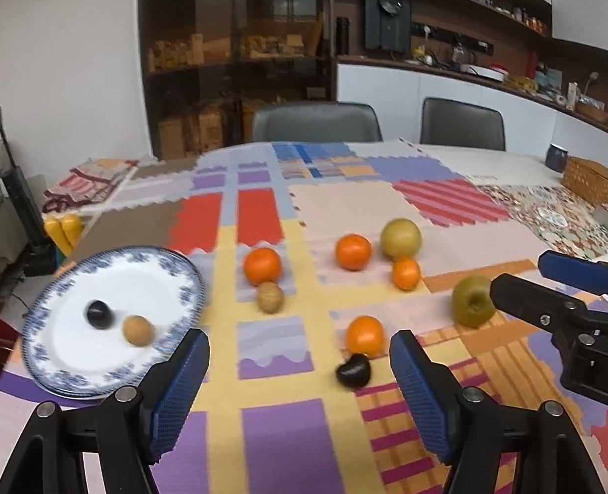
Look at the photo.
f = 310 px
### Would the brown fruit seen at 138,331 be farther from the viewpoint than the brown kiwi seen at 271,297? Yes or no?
No.

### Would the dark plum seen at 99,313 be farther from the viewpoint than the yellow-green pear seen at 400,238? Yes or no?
No.

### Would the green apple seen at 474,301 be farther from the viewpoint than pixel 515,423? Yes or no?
Yes.

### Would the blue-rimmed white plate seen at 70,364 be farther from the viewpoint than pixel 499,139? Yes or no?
No.

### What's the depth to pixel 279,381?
0.220 meters.

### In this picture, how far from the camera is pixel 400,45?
1.356 meters.

